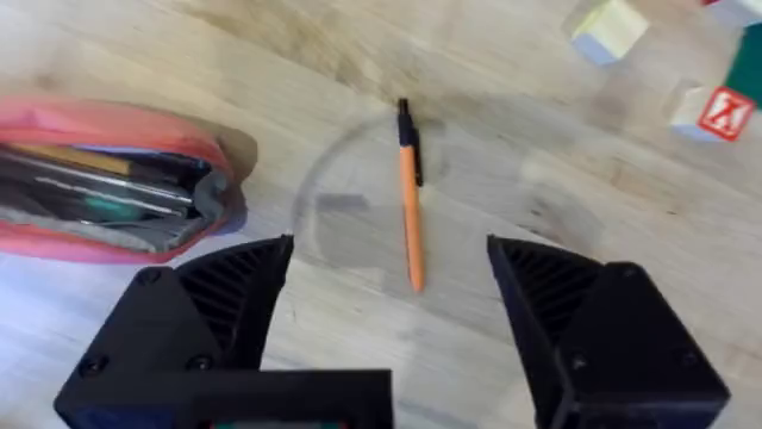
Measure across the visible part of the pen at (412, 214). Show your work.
True size ≈ 14.4 cm
Endpoints: (407, 101), (416, 290)
Size in the image = √((416 − 407)² + (290 − 101)²) = 189 px
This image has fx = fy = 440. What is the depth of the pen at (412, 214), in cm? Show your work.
Distance from the camera = focal length × true size ÷ size in the image = 440 × 14.4 ÷ 189 = 33.5 cm
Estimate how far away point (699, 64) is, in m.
0.32
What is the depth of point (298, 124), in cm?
32.4
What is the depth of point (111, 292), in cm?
35.0
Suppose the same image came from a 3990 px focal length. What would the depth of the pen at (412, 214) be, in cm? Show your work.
Distance from the camera = focal length × true size ÷ size in the image = 3990 × 14.4 ÷ 189 = 304.0 cm
